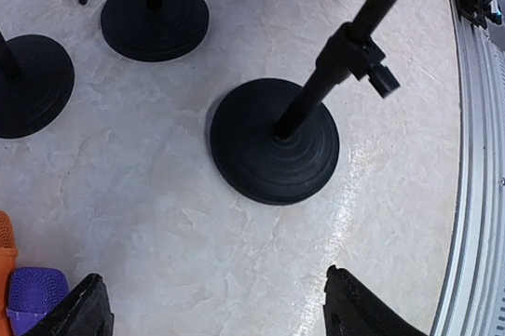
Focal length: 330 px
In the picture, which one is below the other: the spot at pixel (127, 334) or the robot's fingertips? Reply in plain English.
The spot at pixel (127, 334) appears below the robot's fingertips in the picture.
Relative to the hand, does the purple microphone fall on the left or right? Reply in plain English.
The answer is left.
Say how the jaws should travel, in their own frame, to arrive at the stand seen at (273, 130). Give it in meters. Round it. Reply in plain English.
You'd move 0.05 metres right, 0.04 metres down and 0.18 metres forward.
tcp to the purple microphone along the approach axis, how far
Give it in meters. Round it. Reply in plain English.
0.05 metres more.
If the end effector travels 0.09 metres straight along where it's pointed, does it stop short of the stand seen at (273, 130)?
yes
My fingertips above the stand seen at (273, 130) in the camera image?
No.
